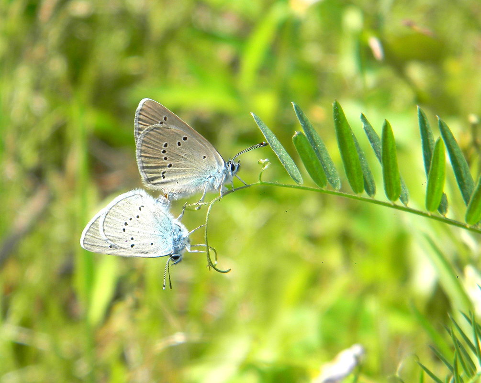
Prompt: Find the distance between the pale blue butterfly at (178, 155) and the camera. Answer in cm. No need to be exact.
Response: 13 cm

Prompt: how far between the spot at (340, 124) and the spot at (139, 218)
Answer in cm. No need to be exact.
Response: 4 cm

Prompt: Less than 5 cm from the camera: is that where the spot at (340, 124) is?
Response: no

